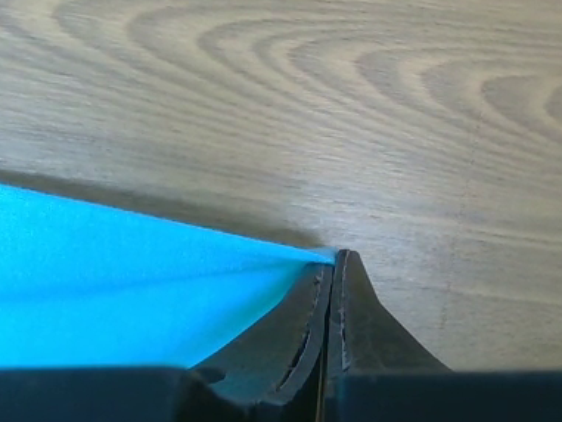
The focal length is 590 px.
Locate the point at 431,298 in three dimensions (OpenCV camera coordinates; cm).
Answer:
(4.7, 2.8, 18.1)

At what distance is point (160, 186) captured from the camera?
0.570 ft

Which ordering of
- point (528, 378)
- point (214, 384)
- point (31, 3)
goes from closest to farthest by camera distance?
point (528, 378) < point (214, 384) < point (31, 3)

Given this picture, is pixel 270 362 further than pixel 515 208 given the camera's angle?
No

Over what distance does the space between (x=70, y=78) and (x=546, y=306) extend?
0.162 m

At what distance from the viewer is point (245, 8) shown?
6.92 inches

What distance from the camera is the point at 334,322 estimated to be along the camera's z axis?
0.325 ft

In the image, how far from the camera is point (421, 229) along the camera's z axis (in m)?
0.180

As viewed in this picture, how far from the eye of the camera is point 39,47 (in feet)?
0.561

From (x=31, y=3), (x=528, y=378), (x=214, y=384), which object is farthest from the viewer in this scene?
(x=31, y=3)

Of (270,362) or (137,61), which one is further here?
(137,61)

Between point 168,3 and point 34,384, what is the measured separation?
0.156m

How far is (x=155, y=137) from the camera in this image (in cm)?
17.4

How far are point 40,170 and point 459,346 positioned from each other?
135 mm

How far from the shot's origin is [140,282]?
0.175 meters

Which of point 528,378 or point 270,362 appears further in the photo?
point 270,362

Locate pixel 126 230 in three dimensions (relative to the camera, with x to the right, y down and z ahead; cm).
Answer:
(-4.4, 0.6, 17.3)

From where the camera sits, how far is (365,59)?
179mm

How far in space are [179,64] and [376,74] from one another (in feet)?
0.195

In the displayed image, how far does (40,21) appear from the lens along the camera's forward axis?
0.561 feet

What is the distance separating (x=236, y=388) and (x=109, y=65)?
0.418 feet

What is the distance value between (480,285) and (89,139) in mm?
126

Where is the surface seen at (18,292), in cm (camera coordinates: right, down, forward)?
(-7.3, 2.3, 17.4)
